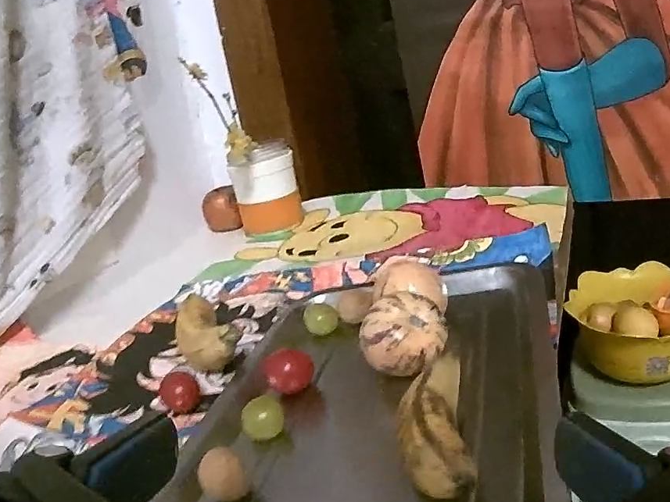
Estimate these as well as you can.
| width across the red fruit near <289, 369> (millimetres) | 32 |
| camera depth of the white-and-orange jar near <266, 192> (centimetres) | 69.2 |
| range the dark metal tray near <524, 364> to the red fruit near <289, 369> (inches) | 5.6 |
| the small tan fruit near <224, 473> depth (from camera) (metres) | 0.274 |
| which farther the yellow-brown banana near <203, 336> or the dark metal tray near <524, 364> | yellow-brown banana |
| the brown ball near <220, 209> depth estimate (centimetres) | 75.4 |
